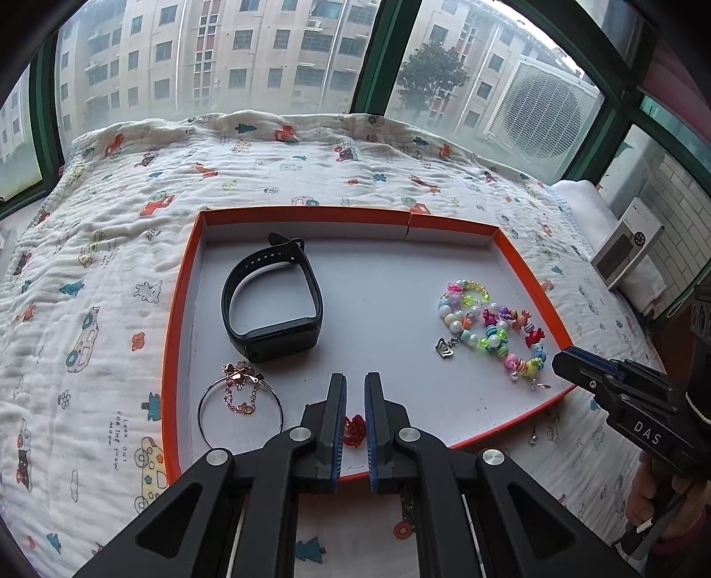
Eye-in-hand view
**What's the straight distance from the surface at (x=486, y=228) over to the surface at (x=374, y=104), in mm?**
262 millimetres.

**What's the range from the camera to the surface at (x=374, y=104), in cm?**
33.3 centimetres.

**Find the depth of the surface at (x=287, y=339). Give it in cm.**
14.8 centimetres.

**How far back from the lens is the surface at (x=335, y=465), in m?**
0.068 metres.

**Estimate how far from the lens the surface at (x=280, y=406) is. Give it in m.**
0.142 metres.

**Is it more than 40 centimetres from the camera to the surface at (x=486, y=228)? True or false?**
False.

